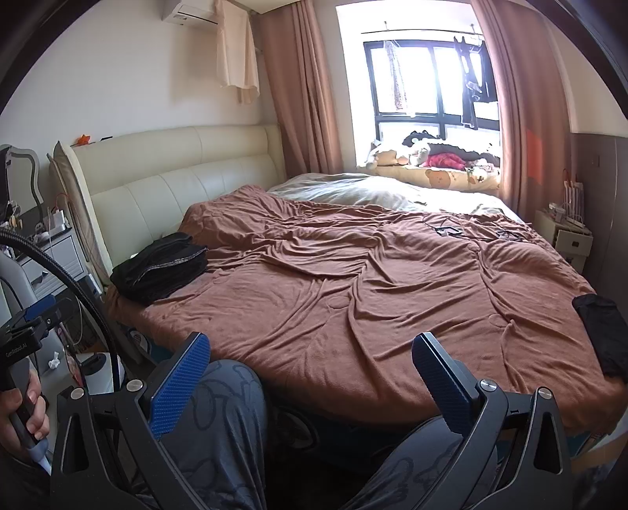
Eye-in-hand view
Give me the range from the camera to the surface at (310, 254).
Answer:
33 inches
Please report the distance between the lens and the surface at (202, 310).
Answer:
22 inches
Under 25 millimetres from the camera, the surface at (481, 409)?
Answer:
No
